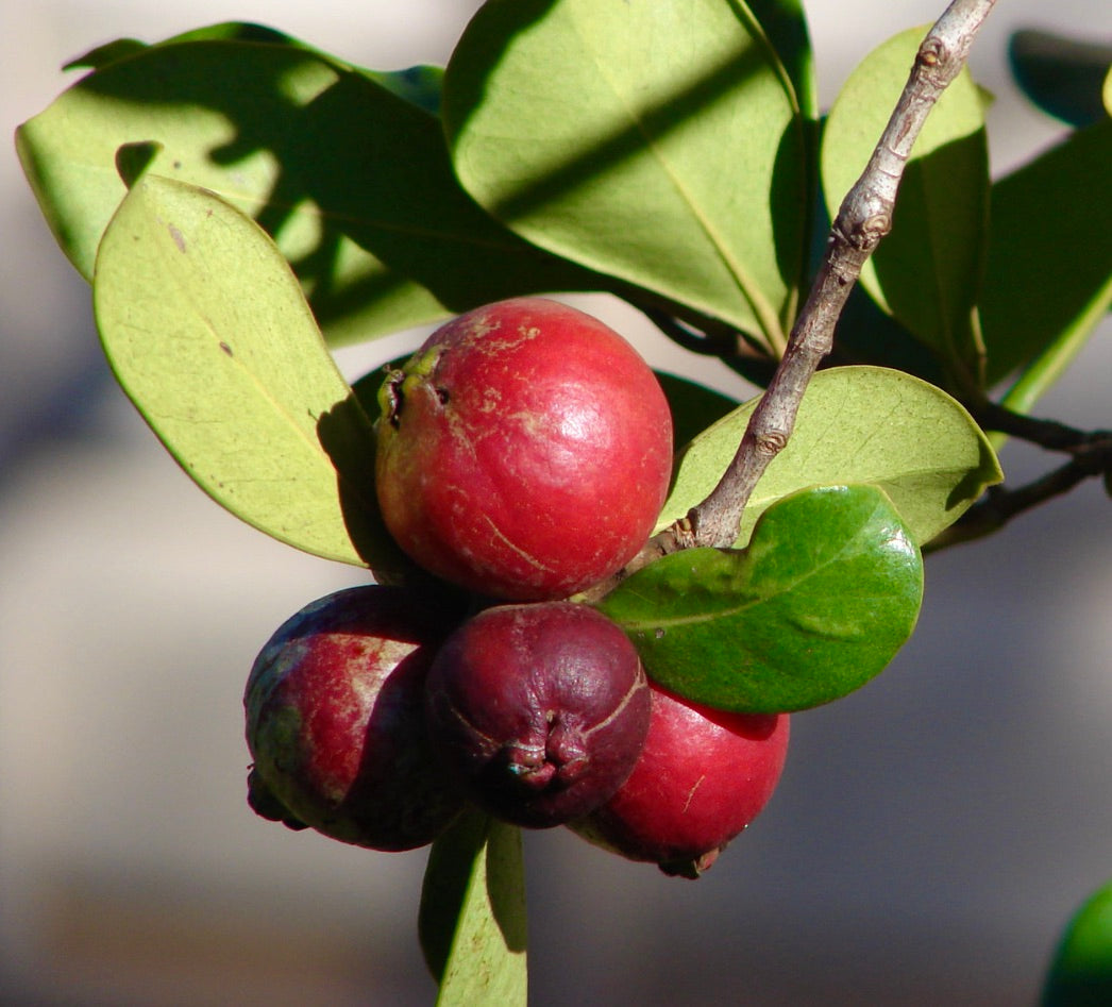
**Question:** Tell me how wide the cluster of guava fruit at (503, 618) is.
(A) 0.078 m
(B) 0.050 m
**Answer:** (B)

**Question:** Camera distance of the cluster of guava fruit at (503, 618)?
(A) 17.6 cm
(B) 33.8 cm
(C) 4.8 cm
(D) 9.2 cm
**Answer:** (A)

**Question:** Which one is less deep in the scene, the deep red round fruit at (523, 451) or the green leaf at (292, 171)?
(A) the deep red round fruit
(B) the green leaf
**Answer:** (A)

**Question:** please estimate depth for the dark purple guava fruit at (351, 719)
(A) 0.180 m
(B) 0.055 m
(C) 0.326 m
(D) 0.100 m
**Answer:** (A)

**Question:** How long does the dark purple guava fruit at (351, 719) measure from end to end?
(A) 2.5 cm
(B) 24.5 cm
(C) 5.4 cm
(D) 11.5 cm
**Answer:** (A)

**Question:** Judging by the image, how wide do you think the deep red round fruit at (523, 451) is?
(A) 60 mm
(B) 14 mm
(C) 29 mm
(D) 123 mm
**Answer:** (C)

